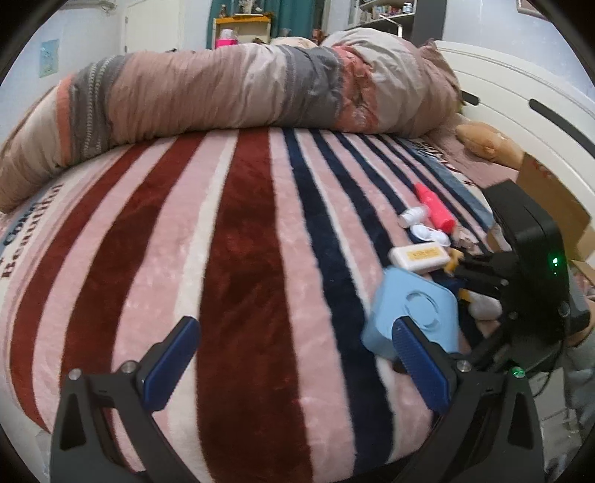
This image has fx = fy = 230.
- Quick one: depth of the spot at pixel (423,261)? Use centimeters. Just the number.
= 22.2
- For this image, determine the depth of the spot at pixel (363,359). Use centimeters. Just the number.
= 15.9
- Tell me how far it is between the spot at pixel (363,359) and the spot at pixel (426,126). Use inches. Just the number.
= 29.5
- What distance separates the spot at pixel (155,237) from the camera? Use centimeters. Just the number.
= 22.1
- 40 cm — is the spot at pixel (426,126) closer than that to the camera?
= no
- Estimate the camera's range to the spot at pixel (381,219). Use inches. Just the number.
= 11.4
